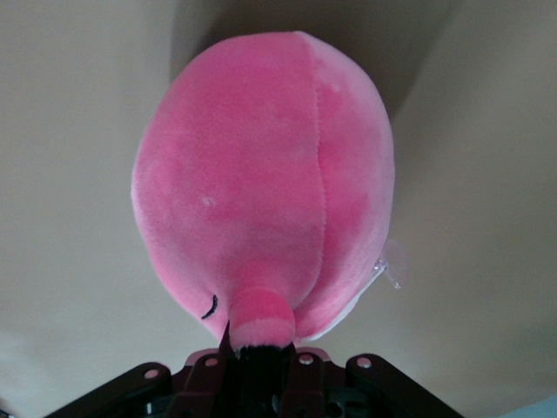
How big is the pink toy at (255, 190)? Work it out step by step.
Physical size ≈ 13.1 cm
Edge pixels: (132, 195), (392, 185)
Size in the image = √((392 - 132)² + (195 - 185)²) = 260 px
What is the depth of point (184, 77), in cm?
16.0
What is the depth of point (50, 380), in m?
0.618
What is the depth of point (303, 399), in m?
0.089
